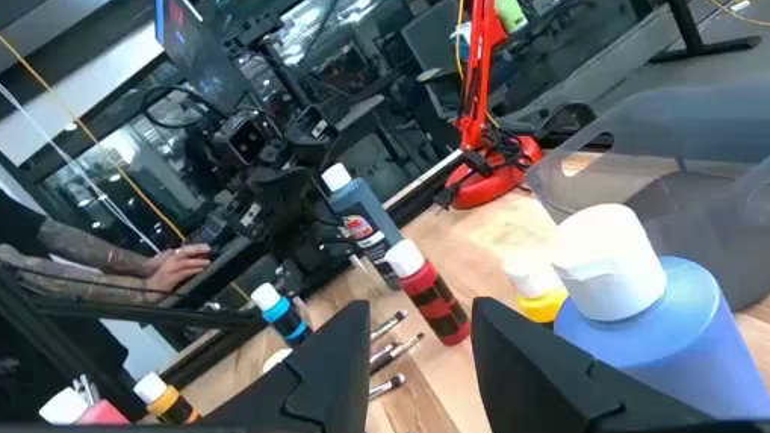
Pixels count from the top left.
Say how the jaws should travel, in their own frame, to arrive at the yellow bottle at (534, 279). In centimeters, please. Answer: 8 cm right; 7 cm down; 16 cm forward.
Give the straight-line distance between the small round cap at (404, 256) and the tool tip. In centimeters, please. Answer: 30 cm.
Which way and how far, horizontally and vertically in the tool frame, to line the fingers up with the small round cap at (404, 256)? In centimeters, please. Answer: 1 cm right; 11 cm down.
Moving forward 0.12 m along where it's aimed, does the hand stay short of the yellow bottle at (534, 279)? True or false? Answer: True.
